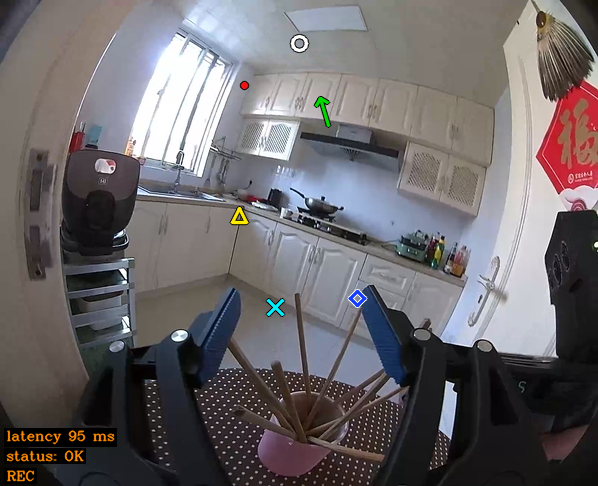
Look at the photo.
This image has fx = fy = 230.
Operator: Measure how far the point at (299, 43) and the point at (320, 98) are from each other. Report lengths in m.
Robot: 0.60 metres
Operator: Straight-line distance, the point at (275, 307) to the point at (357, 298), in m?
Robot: 0.73 metres
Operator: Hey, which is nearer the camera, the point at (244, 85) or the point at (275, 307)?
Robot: The point at (275, 307)
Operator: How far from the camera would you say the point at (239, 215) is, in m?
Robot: 2.15 metres
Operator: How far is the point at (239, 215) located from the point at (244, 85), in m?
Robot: 1.57 metres
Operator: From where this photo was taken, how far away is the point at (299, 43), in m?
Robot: 1.56 metres
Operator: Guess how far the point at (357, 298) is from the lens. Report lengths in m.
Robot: 1.71 metres
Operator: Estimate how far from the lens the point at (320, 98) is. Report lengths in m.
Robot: 1.97 metres
